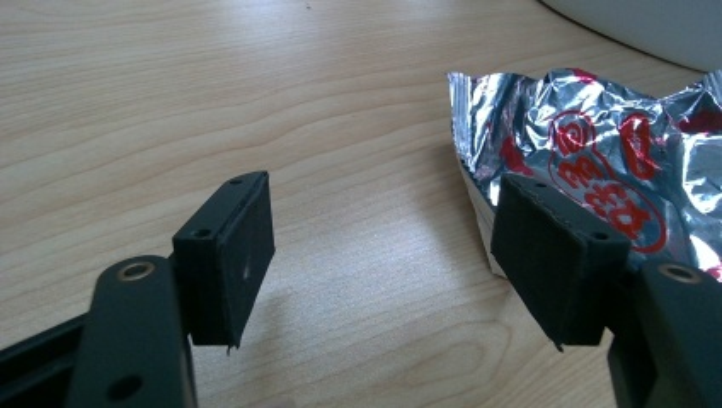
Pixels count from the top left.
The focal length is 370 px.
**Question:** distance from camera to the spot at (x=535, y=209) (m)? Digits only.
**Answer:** 0.085

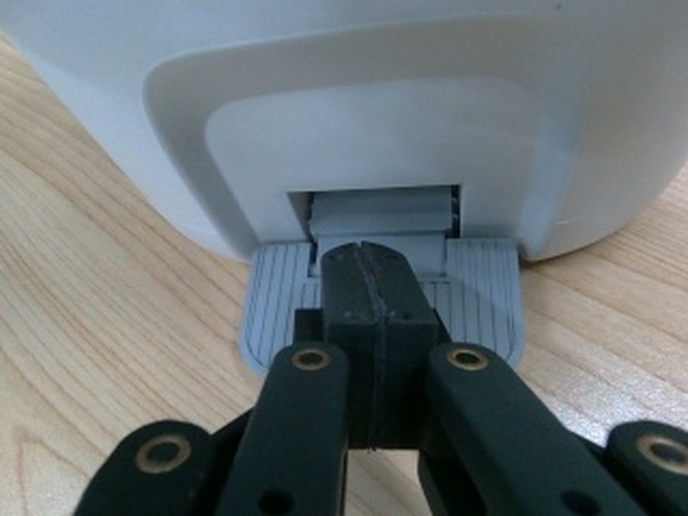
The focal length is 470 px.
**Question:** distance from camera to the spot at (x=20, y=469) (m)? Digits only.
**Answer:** 0.117

